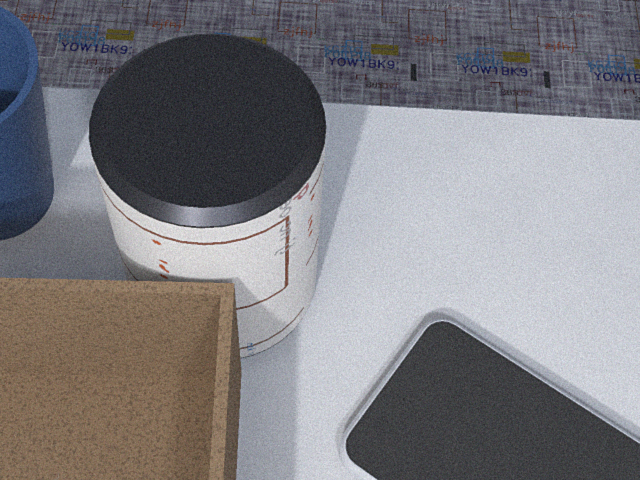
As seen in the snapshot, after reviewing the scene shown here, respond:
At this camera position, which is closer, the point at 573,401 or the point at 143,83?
the point at 143,83

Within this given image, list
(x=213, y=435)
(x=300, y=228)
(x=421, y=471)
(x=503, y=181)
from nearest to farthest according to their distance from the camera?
(x=213, y=435) < (x=300, y=228) < (x=421, y=471) < (x=503, y=181)

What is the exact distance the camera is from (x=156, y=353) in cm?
36.3

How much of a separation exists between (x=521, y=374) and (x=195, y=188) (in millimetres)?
156

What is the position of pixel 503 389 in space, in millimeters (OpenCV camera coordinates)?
(69, 56, 380)

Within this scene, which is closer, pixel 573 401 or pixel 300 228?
pixel 300 228

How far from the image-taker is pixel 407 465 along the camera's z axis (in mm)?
364

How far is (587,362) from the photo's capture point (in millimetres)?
396

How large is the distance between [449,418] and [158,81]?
16.2 centimetres

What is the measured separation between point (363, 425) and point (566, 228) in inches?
4.99

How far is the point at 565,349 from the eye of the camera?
1.306 ft

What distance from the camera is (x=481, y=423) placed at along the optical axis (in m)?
0.373

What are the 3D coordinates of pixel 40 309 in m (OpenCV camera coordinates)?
(-0.092, 0.023, 0.332)

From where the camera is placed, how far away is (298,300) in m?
0.375

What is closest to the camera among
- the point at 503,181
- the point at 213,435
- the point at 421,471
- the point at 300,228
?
the point at 213,435

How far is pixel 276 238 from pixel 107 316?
6.5 centimetres

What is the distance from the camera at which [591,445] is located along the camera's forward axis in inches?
14.59

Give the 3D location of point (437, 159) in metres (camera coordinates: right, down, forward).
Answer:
(0.051, -0.035, 0.440)

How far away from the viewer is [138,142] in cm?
30.6

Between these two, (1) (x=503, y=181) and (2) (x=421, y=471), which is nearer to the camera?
(2) (x=421, y=471)

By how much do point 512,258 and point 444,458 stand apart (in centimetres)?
9.5

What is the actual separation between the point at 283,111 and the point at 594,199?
0.177 meters

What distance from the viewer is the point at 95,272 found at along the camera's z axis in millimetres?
407
